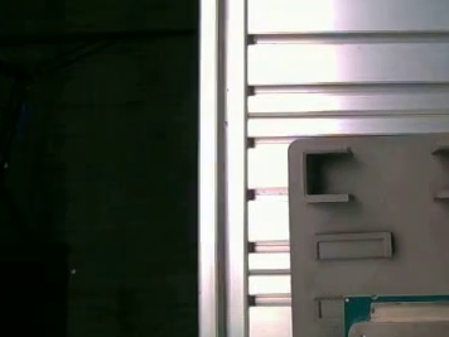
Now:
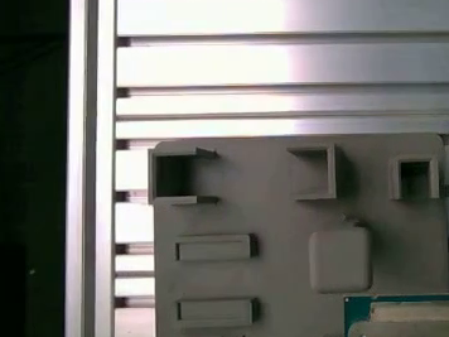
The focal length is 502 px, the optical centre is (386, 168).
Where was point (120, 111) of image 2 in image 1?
[251, 109]
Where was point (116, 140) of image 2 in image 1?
[247, 138]
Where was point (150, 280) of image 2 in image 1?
[283, 279]
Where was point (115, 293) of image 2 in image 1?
[248, 291]
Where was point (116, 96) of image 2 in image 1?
[247, 94]
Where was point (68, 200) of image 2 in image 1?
[201, 198]
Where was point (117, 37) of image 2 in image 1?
[248, 35]
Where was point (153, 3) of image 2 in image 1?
[283, 1]
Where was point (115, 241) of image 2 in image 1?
[247, 239]
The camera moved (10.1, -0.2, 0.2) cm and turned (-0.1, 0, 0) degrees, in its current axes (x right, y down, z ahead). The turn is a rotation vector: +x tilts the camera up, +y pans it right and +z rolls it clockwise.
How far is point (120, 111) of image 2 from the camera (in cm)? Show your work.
In image 1: (251, 109)
Lens distortion: small
Without the rotation = (251, 109) rotated by (0.1, 0, 0) degrees = (251, 108)
Disparity in x = 251 - 120 = 131 px
Pixels from centre = 251 - 386 = -135 px
Depth = (focal length × move right - pixels from centre × move ahead) / disparity = (502 × 10.1 - (-135) × 0.2) / 131 = (5070.2 - (-27)) / 131 = 5097.2 / 131 = 38.9 cm
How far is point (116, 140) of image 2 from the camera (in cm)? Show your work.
In image 1: (247, 138)
Lens distortion: small
Without the rotation = (247, 138) rotated by (0.1, 0, 0) degrees = (247, 137)
Disparity in x = 247 - 116 = 131 px
Pixels from centre = 247 - 386 = -139 px
Depth = (focal length × move right - pixels from centre × move ahead) / disparity = (502 × 10.1 - (-139) × 0.2) / 131 = (5070.2 - (-27.8)) / 131 = 5098 / 131 = 38.9 cm
